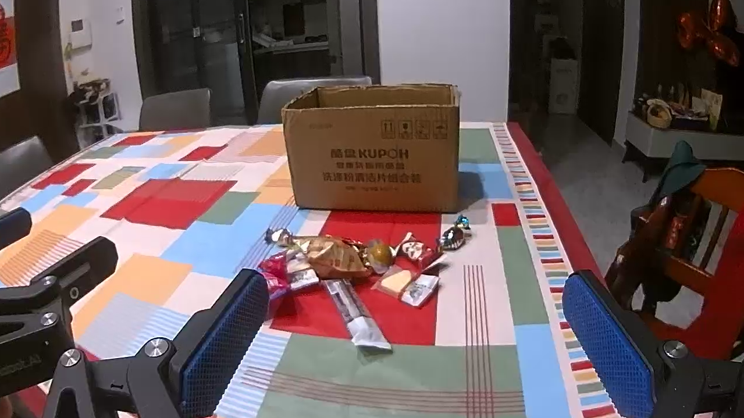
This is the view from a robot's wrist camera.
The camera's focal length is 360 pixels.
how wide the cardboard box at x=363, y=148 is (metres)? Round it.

About 0.23 m, judging by the image.

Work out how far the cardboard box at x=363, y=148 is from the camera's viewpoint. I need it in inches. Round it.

It's about 18 in away.

